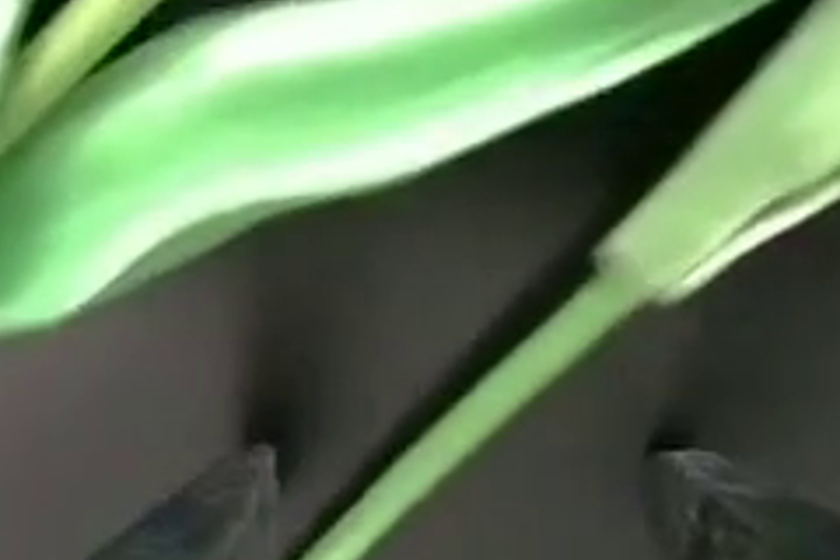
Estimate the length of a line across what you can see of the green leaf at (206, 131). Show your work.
Physical size ≈ 1.6 cm
Opposite edges: (167, 36), (244, 224)
Size in pixels = √((244 - 167)² + (224 - 36)²) = 203 px
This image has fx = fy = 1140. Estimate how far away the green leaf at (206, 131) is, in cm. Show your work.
Distance from the camera = focal length · physical size / size in pixels = 1140 · 1.6 / 203 = 9.0 cm
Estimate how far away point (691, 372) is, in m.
0.102
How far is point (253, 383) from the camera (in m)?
0.106
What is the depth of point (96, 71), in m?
0.091
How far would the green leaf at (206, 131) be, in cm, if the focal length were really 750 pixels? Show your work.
Distance from the camera = focal length · physical size / size in pixels = 750 · 1.6 / 203 = 5.9 cm
